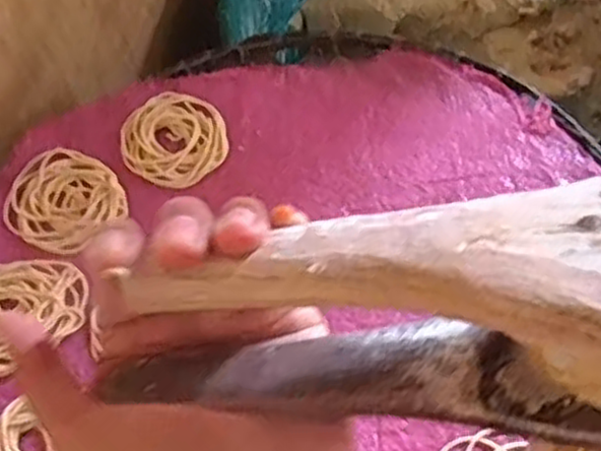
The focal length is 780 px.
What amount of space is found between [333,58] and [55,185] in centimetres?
20.0

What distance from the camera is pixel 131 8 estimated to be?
26.11 inches

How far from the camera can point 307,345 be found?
0.270 metres

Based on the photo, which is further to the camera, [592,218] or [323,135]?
[323,135]

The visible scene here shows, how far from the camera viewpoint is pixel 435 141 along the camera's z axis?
1.595 feet

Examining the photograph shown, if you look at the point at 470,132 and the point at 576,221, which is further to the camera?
the point at 470,132

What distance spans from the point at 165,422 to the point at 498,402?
4.17 inches

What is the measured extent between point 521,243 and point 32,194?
0.348m

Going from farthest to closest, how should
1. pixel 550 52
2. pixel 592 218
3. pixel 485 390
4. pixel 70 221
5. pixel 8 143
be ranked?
pixel 550 52, pixel 8 143, pixel 70 221, pixel 485 390, pixel 592 218

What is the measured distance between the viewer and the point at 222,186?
1.588 ft

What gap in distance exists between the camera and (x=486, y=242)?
0.221 metres

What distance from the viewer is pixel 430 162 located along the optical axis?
47.9 cm

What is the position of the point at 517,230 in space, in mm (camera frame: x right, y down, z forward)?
(63, 1, 225)

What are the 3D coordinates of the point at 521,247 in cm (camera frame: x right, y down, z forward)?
(6.3, 0.6, 21.8)

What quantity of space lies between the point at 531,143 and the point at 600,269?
28.0 cm

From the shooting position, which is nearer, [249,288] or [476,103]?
[249,288]

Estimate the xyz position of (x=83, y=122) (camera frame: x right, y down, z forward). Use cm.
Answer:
(-14.1, -6.7, 51.0)

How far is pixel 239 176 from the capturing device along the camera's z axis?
1.596 feet

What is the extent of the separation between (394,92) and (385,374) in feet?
0.940

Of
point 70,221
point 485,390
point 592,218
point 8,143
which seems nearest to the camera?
point 592,218

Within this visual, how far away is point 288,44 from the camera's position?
1.780 ft

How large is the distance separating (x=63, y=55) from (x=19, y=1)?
66 mm

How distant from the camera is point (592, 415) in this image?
23.8 cm
